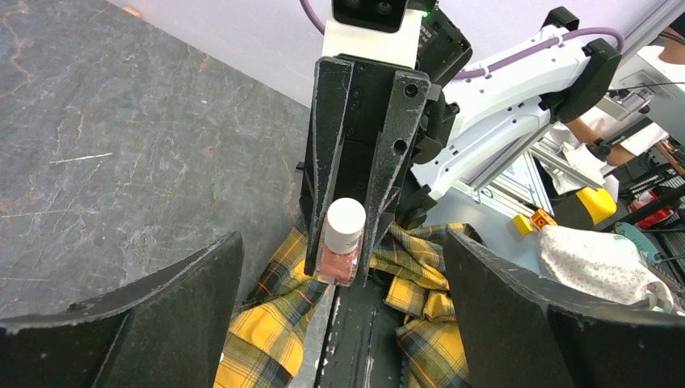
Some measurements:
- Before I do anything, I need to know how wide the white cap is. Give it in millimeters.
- 15 mm.
